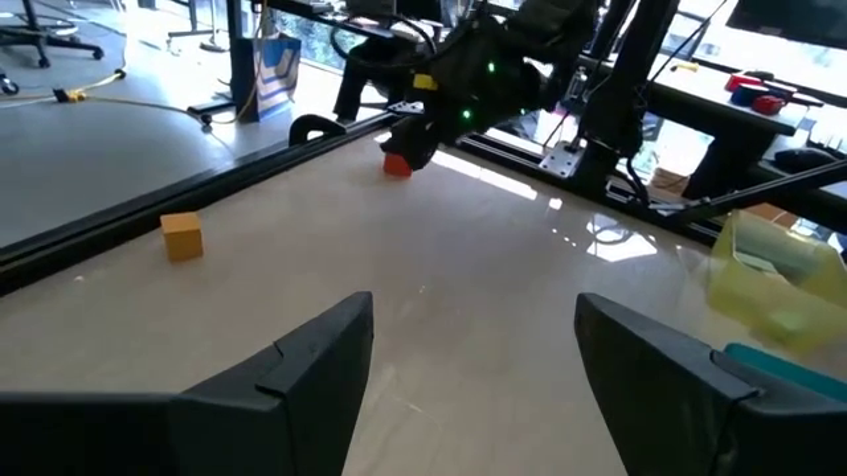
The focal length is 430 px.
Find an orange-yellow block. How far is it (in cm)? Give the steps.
Location: (180, 224)
Endpoints: (178, 215), (187, 259)
Span in pixels = sqrt((187 - 178)**2 + (259 - 215)**2) = 45 px
True span ~ 4.1 cm
Depth = focal length * true span / span in pixels = 430 * 4.1 / 45 = 39.2 cm
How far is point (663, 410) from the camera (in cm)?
7.2
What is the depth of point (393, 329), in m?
0.38
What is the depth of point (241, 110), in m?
2.87
